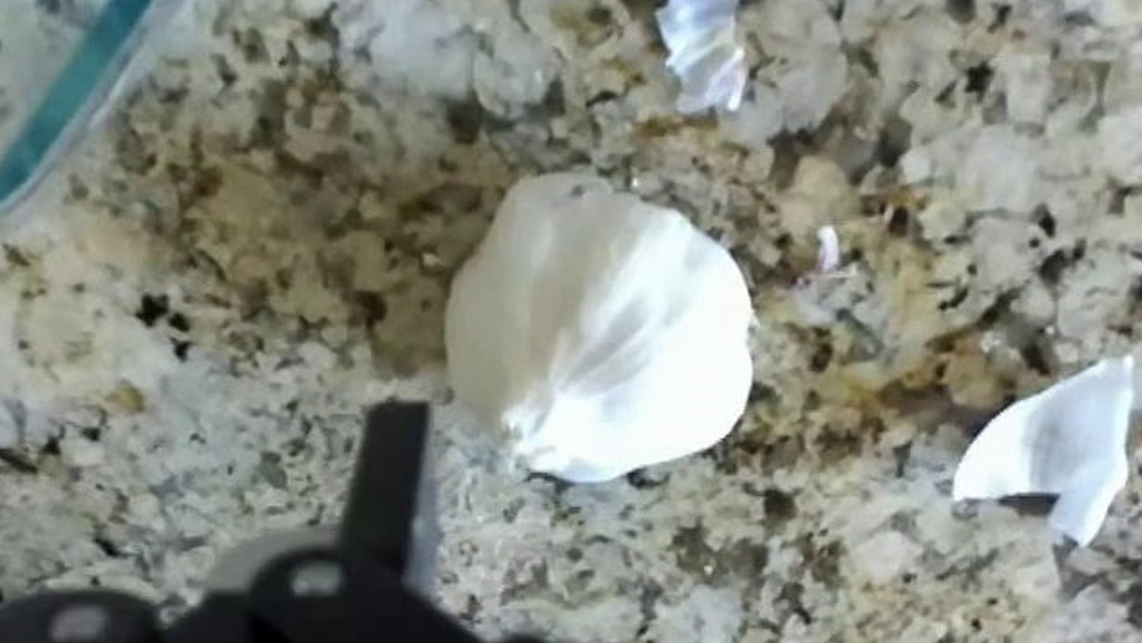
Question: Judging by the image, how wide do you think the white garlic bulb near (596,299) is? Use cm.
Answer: 6.0 cm

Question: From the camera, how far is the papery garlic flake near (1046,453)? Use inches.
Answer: 11.1 in

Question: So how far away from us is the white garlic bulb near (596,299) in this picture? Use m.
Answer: 0.237 m

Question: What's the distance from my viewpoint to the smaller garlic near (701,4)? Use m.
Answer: 0.244 m

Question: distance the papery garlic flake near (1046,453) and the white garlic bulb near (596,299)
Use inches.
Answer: 4.4 in

